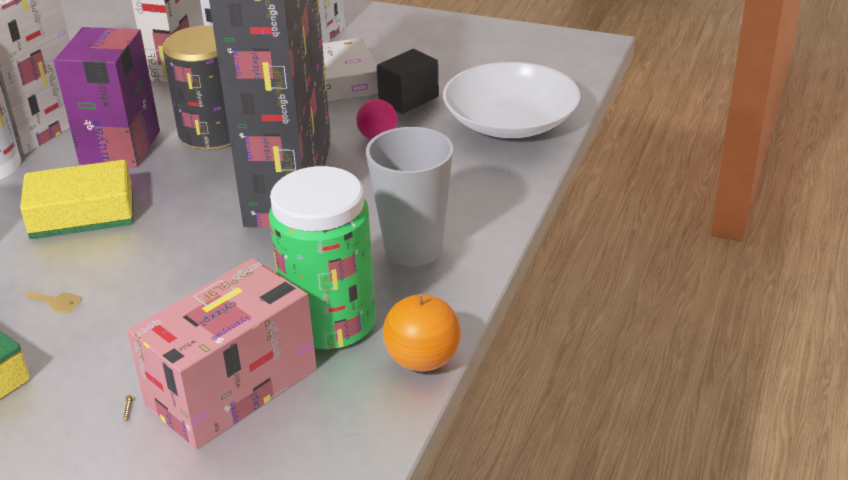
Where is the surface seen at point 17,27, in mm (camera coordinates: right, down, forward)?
(-405, -212, 1140)

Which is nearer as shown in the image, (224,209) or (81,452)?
(81,452)

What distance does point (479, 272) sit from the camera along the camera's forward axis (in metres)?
1.01

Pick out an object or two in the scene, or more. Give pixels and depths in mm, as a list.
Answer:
- sponge (77, 199): 1063 mm
- can (196, 88): 1149 mm

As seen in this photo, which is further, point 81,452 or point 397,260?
point 397,260

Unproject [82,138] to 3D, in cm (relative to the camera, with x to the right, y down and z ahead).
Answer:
(-34.6, -10.3, 115.9)

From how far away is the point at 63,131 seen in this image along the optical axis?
4.047 feet

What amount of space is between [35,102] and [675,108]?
1607 mm

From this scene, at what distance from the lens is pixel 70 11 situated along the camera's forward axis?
4.865 feet

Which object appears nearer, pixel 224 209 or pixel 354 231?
pixel 354 231

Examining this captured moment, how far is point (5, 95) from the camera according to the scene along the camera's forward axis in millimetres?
1159

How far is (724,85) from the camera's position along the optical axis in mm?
2554

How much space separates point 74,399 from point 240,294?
161 mm

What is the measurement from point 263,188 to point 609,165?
135.8cm

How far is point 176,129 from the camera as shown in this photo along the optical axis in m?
1.23

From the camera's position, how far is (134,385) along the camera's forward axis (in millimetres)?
911

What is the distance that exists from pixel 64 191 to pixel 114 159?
0.343 feet

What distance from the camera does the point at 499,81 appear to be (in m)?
1.26
